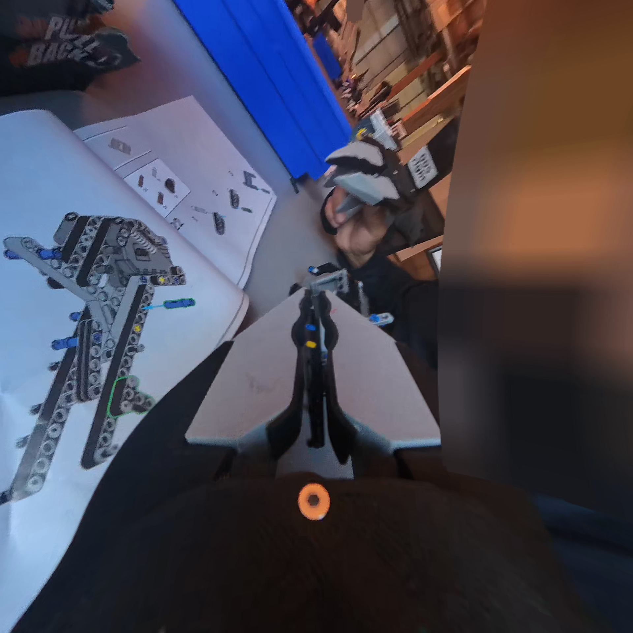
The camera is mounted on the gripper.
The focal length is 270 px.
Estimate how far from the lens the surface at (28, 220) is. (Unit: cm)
about 10.1 cm
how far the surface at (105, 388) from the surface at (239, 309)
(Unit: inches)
about 3.1 in
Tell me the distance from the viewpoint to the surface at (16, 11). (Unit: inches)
about 4.0 in
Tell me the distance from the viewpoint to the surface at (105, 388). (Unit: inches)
about 4.2 in
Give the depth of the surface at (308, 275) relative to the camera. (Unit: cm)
about 33.3 cm
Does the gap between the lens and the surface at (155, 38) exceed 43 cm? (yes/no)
no
